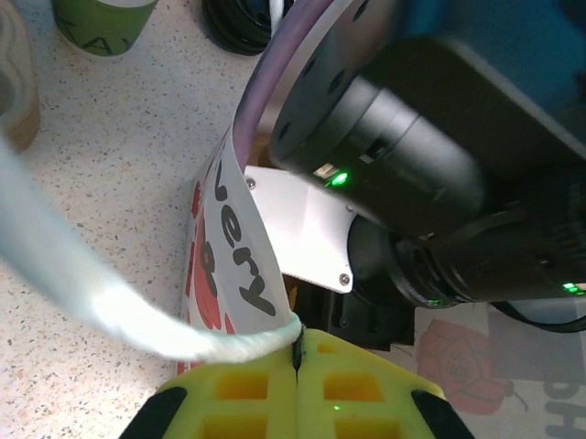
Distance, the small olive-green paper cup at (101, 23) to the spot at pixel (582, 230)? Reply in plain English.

I get 31.9cm.

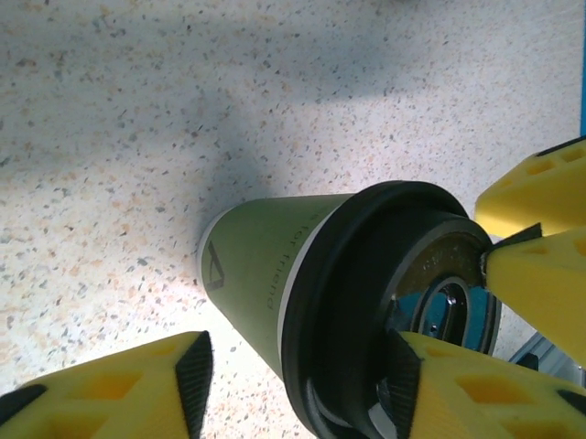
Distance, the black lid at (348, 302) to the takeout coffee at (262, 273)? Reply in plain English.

I get 3.4cm.

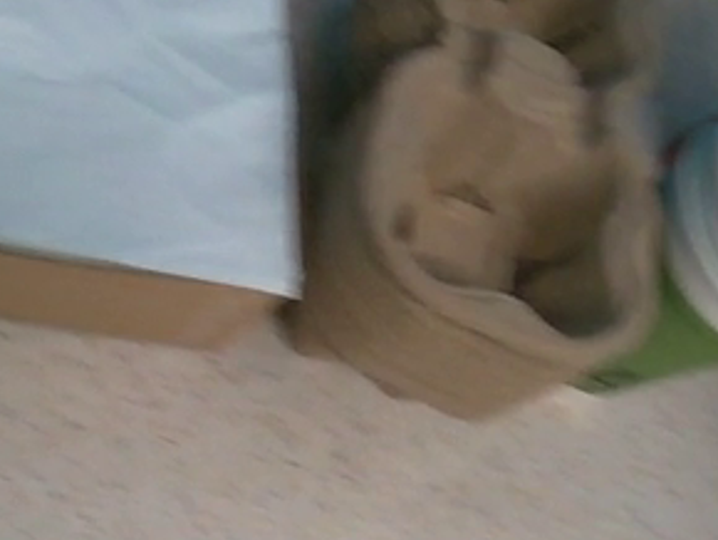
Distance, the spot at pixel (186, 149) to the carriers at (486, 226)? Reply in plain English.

I get 11.9cm.

